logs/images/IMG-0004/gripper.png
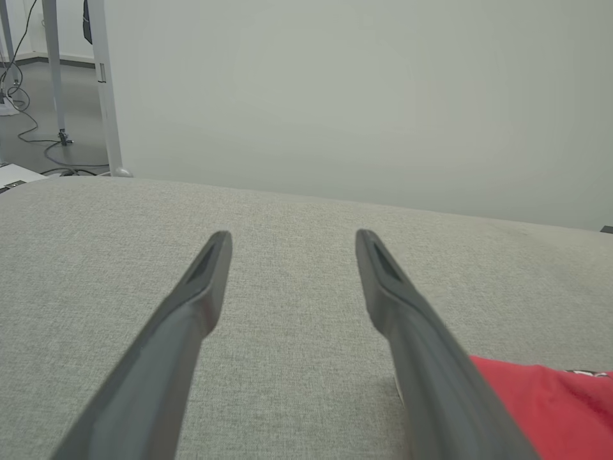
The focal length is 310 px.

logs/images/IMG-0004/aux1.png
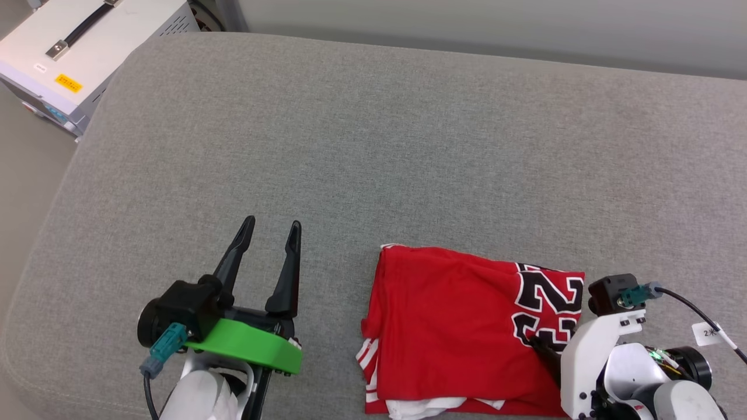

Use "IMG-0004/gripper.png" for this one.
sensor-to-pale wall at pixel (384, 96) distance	20.6in
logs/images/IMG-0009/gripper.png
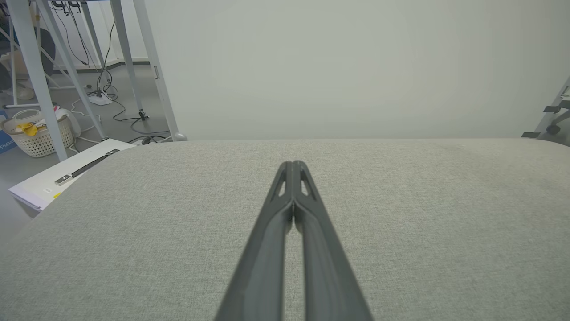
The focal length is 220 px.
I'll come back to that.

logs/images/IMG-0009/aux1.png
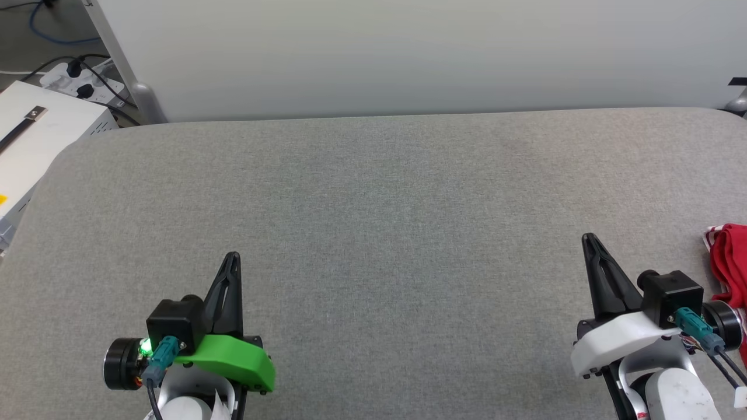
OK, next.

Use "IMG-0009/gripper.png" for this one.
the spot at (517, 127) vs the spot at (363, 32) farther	the spot at (517, 127)
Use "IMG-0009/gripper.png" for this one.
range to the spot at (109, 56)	83.6in
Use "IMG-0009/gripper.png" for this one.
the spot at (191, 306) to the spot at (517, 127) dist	35.8in
